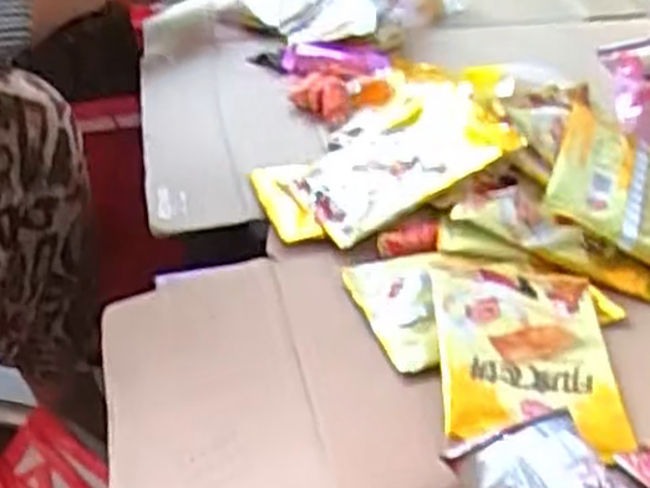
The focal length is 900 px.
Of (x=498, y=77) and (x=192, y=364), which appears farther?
(x=498, y=77)

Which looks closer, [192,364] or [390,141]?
[192,364]

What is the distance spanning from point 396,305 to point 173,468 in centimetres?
17.0

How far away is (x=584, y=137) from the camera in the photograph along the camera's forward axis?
2.163 feet

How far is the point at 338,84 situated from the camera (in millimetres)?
788

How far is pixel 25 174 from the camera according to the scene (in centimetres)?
79.1

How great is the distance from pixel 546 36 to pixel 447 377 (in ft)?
1.900

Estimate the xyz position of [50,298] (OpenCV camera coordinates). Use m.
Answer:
(-0.252, 0.052, 0.842)

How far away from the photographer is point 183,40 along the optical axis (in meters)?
0.963

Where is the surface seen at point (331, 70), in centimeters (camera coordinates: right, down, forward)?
(0.7, -14.9, 79.8)

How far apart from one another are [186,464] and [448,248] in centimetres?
23.1

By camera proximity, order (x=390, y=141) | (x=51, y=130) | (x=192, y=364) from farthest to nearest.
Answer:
1. (x=51, y=130)
2. (x=390, y=141)
3. (x=192, y=364)

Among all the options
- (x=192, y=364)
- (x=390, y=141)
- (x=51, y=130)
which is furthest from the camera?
(x=51, y=130)

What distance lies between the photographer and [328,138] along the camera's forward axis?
750mm

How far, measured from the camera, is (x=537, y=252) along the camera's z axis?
597 mm

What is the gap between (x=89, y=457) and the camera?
91.2 cm

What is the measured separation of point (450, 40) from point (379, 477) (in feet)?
2.004

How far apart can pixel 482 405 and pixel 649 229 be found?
0.203 meters

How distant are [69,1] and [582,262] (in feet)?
2.024

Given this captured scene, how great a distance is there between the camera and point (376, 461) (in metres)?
0.451

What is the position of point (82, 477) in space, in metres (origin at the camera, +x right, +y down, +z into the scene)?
(-0.239, 0.232, 0.887)

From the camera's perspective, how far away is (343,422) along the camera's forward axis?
47.9cm
